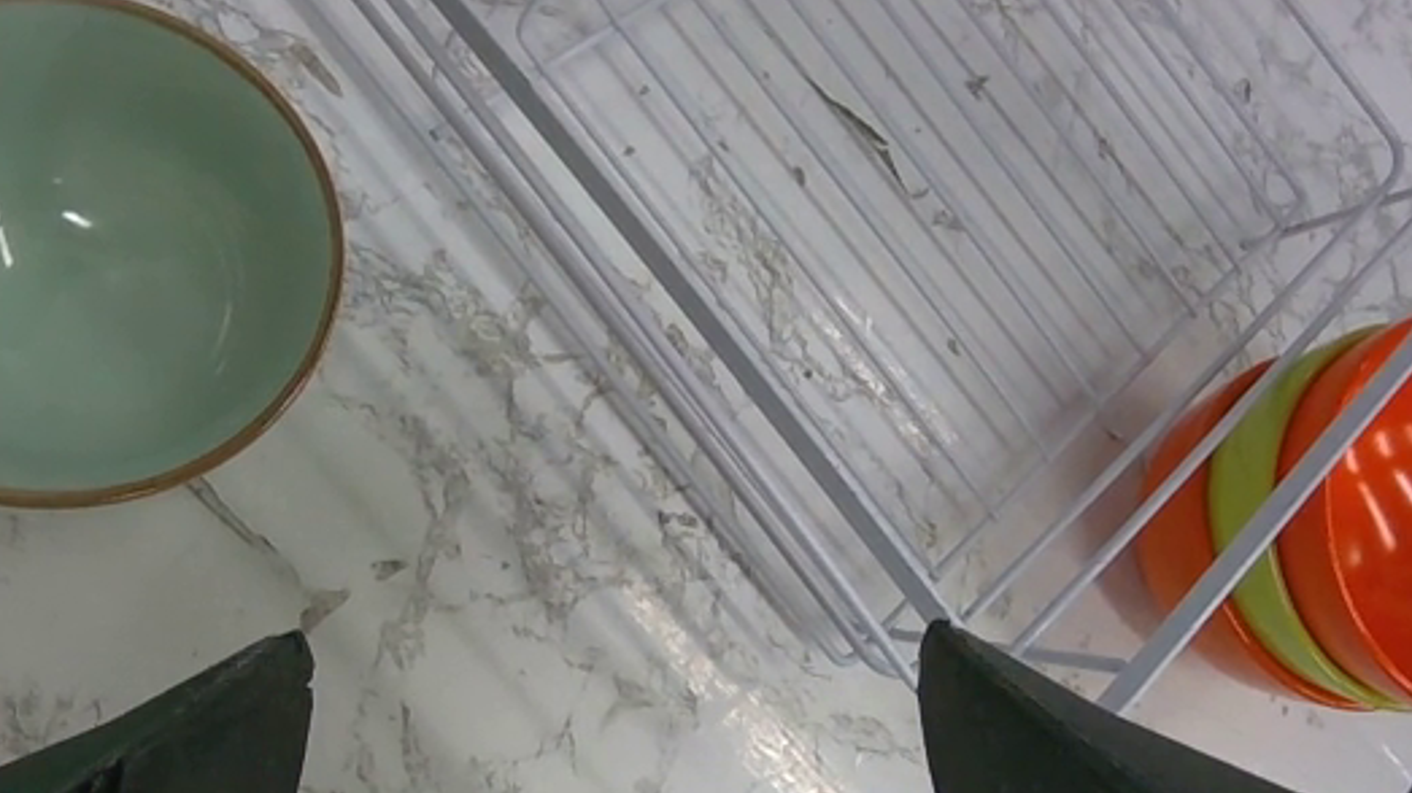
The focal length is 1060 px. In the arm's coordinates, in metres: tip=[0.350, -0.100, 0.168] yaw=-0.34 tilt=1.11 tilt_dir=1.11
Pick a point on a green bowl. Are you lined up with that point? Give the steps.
Green bowl: pixel (47, 233)
Where the gripper would land if lowered straight down: (487, 708)
Offset right in the picture ≈ -0.125 m
Offset up in the picture ≈ 0.126 m
Picture right, in the arm's axes = (cos(yaw), sin(yaw)) = (cos(-0.34), sin(-0.34)) = (0.943, -0.333)
Picture up, in the arm's axes = (-sin(yaw), cos(yaw)) = (0.333, 0.943)
Move = offset right · picture right + offset up · picture up = -0.125 · (0.943, -0.333) + 0.126 · (0.333, 0.943) = (-0.076, 0.160) m
New position = tip + move = (0.350, -0.100) + (-0.076, 0.160) = (0.274, 0.060) m
Length of the move = √((-0.076)² + 0.160²) = 0.177 m
Lined up (within 0.02 m)? 0.177 ≥ 0.02, so no
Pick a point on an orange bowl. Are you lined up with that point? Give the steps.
Orange bowl: pixel (1175, 548)
Where the gripper would land if lowered straight down: (487, 708)
Offset right in the picture ≈ 0.205 m
Offset up in the picture ≈ 0.049 m
Picture right, in the arm's axes = (cos(yaw), sin(yaw)) = (cos(-0.34), sin(-0.34)) = (0.943, -0.333)
Picture up, in the arm's axes = (-sin(yaw), cos(yaw)) = (0.333, 0.943)
Move = offset right · picture right + offset up · picture up = 0.205 · (0.943, -0.333) + 0.049 · (0.333, 0.943) = (0.210, -0.022) m
New position = tip + move = (0.350, -0.100) + (0.210, -0.022) = (0.560, -0.122) m
Length of the move = √(0.210² + (-0.022)²) = 0.211 m
Lined up (within 0.02 m)? 0.211 ≥ 0.02, so no
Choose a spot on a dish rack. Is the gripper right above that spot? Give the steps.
Dish rack: pixel (921, 179)
Where the gripper would land if lowered straight down: (487, 708)
Offset right in the picture ≈ 0.147 m
Offset up in the picture ≈ 0.185 m
Picture right, in the arm's axes = (cos(yaw), sin(yaw)) = (cos(-0.34), sin(-0.34)) = (0.943, -0.333)
Picture up, in the arm's axes = (-sin(yaw), cos(yaw)) = (0.333, 0.943)
Move = offset right · picture right + offset up · picture up = 0.147 · (0.943, -0.333) + 0.185 · (0.333, 0.943) = (0.200, 0.126) m
New position = tip + move = (0.350, -0.100) + (0.200, 0.126) = (0.550, 0.026) m
Length of the move = √(0.200² + 0.126²) = 0.236 m
Lined up (within 0.02 m)? 0.236 ≥ 0.02, so no
